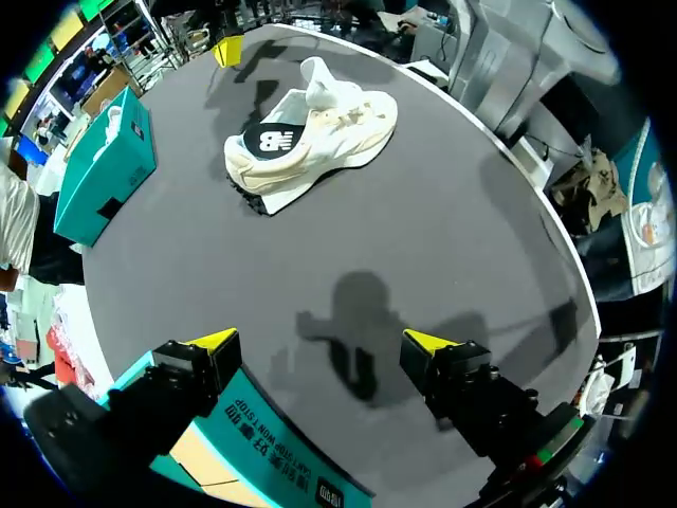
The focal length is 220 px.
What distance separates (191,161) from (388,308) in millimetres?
436

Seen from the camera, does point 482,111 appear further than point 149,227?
Yes

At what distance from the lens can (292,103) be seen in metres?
0.241

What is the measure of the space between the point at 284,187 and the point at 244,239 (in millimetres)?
93

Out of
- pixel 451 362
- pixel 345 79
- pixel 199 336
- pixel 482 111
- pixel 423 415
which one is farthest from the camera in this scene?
pixel 482 111

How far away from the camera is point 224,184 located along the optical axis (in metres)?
0.332

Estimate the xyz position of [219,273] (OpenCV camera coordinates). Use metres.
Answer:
(-0.162, 0.029, 0.295)

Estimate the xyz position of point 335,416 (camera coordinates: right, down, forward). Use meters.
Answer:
(0.006, 0.217, 0.241)

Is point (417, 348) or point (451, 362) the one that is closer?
point (451, 362)

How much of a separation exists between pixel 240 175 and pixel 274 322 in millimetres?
188

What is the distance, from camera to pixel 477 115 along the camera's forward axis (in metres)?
0.533

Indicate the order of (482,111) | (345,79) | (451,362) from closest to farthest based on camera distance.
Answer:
1. (451,362)
2. (345,79)
3. (482,111)

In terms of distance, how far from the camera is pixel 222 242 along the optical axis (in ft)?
1.005

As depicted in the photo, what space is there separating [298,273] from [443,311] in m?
0.203

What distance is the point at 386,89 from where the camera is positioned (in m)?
0.380

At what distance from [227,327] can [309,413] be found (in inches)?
6.40

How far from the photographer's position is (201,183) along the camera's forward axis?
0.336 m

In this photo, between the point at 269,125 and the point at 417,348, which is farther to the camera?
the point at 269,125

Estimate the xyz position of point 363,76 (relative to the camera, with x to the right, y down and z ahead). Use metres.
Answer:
(0.074, -0.407, 0.395)

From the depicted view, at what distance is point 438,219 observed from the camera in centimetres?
30.0

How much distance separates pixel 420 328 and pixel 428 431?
167 millimetres

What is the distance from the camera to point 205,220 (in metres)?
0.317

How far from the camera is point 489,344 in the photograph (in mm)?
251
